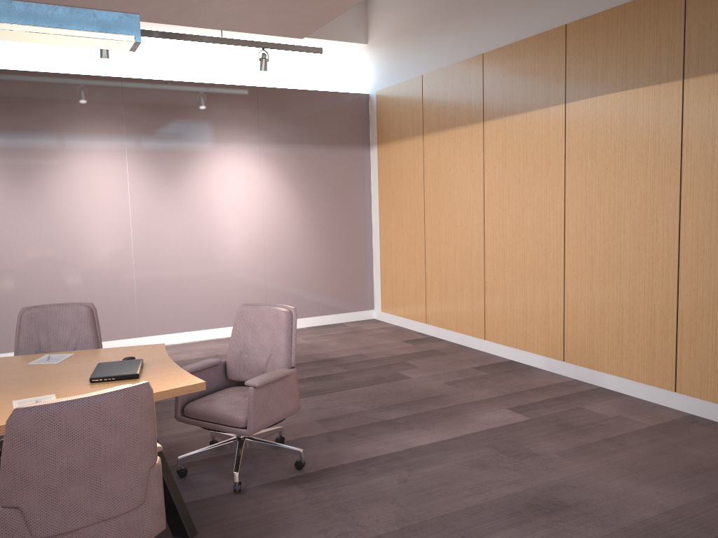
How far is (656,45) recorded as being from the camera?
14.8ft

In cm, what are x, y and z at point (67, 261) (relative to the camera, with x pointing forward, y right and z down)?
(673, -315, -8)

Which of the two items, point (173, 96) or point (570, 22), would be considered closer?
point (570, 22)

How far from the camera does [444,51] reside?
6760mm

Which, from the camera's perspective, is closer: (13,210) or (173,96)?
(13,210)

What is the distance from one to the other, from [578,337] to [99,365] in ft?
12.8

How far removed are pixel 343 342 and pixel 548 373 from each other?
7.92 ft

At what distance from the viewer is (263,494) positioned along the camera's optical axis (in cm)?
341

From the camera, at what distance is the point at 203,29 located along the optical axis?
735cm

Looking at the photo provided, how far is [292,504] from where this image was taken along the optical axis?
329 centimetres

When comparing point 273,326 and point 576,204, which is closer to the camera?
point 273,326

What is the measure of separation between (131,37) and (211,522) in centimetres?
244

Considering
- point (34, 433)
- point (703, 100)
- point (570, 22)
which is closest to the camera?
point (34, 433)

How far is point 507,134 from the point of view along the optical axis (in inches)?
235

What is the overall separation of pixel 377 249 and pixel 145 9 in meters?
4.45

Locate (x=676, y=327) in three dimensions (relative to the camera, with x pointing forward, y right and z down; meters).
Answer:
(4.55, 2.32, 0.43)

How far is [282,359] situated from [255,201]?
166 inches

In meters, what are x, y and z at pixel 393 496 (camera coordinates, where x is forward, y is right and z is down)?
(3.35, 0.18, 1.23)

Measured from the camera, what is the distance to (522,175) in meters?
5.83

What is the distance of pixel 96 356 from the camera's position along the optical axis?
353 centimetres

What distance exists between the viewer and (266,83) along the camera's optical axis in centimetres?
795

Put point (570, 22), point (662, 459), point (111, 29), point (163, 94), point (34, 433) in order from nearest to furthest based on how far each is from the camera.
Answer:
point (34, 433) < point (111, 29) < point (662, 459) < point (570, 22) < point (163, 94)

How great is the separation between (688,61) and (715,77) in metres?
0.25
